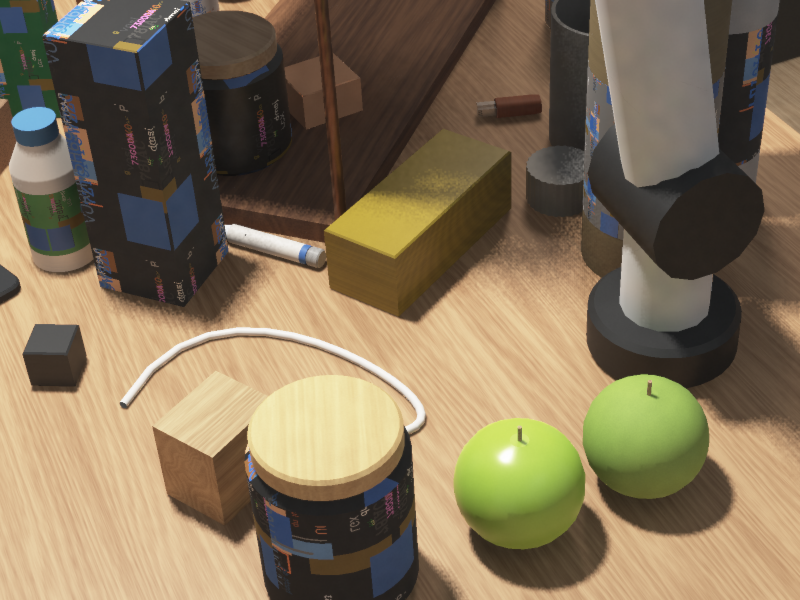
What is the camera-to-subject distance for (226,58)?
1059 mm

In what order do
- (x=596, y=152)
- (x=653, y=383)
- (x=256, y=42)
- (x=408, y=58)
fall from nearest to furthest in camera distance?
(x=653, y=383) → (x=596, y=152) → (x=256, y=42) → (x=408, y=58)

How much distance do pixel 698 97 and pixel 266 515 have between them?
1.089ft

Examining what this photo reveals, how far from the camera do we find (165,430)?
0.853 metres

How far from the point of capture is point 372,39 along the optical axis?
1269 mm

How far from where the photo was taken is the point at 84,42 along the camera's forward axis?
35.86 inches

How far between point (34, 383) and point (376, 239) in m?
0.246

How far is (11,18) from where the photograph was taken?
1.169 metres

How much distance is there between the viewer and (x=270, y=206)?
1.088 m

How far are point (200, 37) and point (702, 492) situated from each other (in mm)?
496

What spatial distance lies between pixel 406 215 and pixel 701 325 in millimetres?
215

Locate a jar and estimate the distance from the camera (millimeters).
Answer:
(333, 492), 737 millimeters

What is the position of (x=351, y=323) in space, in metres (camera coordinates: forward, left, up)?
(1.007, 0.033, -0.016)

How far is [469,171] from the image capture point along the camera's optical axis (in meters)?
1.047

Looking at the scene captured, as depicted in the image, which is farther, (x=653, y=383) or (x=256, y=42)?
(x=256, y=42)

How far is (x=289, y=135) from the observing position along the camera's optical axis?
3.716 feet

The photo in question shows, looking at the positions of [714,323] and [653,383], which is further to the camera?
[714,323]

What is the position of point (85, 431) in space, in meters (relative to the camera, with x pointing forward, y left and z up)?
(0.939, 0.201, -0.084)
